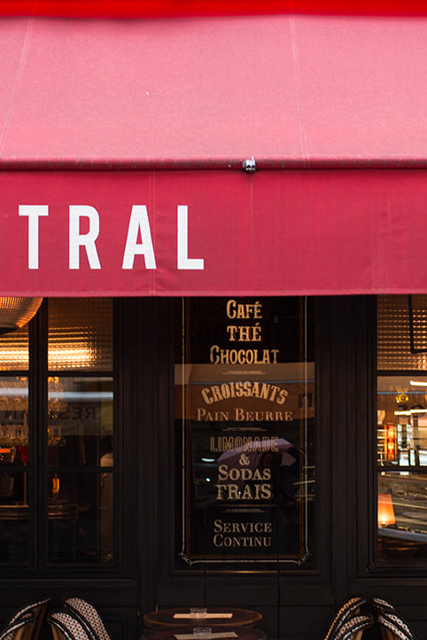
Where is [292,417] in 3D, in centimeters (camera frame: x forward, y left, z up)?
(884, -56, -68)

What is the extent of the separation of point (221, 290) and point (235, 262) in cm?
15

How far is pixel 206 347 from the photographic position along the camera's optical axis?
8894mm

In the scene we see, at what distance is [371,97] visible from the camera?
22.6ft

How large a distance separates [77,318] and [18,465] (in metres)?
1.11

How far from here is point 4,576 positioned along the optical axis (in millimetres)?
8668

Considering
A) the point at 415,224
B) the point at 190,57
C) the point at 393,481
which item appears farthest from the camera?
the point at 393,481

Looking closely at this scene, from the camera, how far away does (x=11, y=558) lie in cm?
872

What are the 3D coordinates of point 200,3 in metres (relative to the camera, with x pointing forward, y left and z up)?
(7.95, 0.08, 1.97)

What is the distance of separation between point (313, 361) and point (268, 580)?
156 centimetres

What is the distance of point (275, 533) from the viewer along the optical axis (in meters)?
8.75

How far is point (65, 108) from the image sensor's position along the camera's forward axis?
6798mm

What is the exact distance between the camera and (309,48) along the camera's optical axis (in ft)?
24.5

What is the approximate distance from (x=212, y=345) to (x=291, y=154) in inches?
114

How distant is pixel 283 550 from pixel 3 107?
3711mm

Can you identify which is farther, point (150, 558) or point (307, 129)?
point (150, 558)

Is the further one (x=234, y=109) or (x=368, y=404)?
(x=368, y=404)

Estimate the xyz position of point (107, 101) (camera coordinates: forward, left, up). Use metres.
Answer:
(6.89, 0.57, 1.18)

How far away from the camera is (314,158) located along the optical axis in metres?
6.14

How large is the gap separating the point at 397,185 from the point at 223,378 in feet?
10.0

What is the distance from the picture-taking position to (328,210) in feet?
20.2

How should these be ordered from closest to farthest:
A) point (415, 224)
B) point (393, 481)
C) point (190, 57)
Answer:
1. point (415, 224)
2. point (190, 57)
3. point (393, 481)
